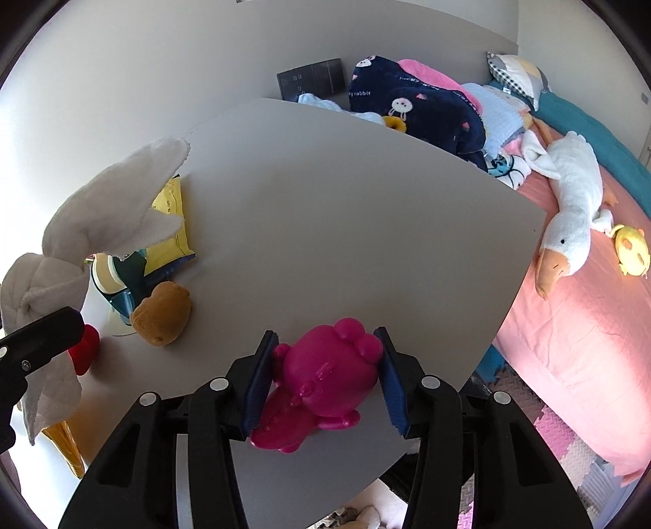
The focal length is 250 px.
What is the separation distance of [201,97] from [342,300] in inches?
16.77

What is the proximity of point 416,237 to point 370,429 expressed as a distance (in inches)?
4.90

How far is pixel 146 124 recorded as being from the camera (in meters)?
0.277

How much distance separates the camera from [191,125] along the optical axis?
337 millimetres

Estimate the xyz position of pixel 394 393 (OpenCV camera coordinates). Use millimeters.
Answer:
(25, 43, 80)

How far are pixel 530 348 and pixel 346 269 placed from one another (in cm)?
77.0

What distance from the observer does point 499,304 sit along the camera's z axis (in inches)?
5.13

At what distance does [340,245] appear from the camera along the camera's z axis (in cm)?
16.9

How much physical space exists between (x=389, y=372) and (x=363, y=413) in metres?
0.042

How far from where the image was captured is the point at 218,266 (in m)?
0.173

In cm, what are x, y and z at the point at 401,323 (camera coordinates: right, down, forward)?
(4.3, 2.8, 13.5)

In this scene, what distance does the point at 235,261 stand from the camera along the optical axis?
0.567 feet

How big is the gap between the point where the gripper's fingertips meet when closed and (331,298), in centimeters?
2.9

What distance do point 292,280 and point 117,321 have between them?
0.535ft

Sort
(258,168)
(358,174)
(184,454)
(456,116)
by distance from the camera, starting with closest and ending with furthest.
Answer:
(184,454) < (358,174) < (258,168) < (456,116)

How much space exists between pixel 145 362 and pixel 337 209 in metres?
0.186

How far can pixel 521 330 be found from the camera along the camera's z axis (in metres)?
0.552

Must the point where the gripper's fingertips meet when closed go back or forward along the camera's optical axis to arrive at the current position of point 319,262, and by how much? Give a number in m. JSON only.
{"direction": "forward", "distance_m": 0.034}

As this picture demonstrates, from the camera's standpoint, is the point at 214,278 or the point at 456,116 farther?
the point at 456,116

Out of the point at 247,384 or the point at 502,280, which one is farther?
the point at 502,280

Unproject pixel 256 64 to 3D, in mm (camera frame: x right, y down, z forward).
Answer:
(-126, -391, 331)

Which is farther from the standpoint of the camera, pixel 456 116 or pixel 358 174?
pixel 456 116

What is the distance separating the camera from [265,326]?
14.4cm

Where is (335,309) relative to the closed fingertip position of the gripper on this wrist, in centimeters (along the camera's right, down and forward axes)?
(0.5, -1.6, 1.6)

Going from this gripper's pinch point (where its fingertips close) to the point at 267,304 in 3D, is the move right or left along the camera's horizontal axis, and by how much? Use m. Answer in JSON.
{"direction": "left", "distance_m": 0.037}

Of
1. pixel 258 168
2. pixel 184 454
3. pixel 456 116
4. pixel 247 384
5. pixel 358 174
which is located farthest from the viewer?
pixel 456 116

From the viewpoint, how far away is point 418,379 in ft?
0.261
